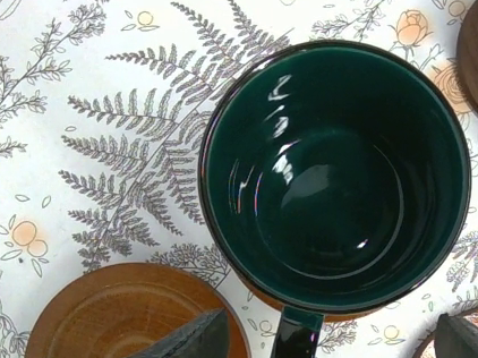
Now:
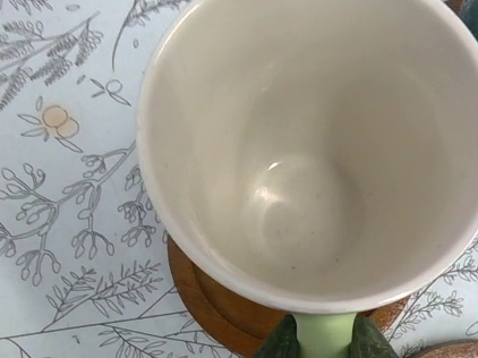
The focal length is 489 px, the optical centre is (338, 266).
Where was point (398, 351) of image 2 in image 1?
out of view
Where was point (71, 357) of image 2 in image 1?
out of view
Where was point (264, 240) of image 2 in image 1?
out of view
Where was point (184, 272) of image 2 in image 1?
out of view
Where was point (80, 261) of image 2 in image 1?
out of view
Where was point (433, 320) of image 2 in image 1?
out of view
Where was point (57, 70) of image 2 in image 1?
out of view
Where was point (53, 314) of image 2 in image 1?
out of view
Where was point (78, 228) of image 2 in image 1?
out of view
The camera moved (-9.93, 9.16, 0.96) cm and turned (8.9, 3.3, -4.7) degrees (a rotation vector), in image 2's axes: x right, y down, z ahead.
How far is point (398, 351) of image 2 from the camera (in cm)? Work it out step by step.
In image 1: out of view, so can't triangulate
Depth by eye: about 21.9 cm
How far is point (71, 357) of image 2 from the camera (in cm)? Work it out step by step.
In image 1: out of view, so can't triangulate
Depth by eye: about 20.5 cm
